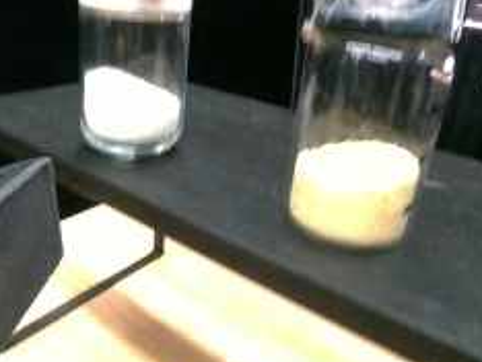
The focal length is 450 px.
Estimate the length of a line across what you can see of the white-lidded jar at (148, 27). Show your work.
Actual size: about 5.5 cm
Edges: (81, 27), (188, 27)
Size in the image = 188 - 81 = 107 px
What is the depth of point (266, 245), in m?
0.18
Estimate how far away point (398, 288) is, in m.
0.16
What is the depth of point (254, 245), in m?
0.18
